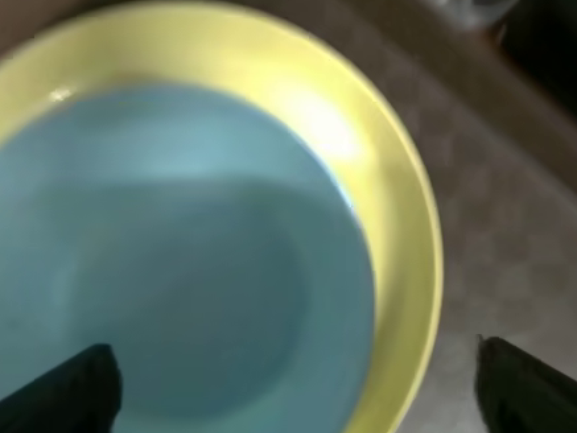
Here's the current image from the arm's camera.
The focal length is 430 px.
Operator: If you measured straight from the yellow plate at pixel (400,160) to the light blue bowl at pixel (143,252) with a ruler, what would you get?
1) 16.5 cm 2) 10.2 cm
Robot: 2
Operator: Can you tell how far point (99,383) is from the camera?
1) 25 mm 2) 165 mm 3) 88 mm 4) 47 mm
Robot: 3
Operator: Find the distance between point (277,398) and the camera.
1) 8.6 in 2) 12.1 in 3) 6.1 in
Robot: 3
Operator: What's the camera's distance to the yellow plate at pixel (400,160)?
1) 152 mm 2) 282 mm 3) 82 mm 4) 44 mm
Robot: 1
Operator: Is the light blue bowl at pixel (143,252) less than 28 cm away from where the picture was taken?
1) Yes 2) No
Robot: 1
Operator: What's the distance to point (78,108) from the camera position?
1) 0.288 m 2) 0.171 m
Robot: 2
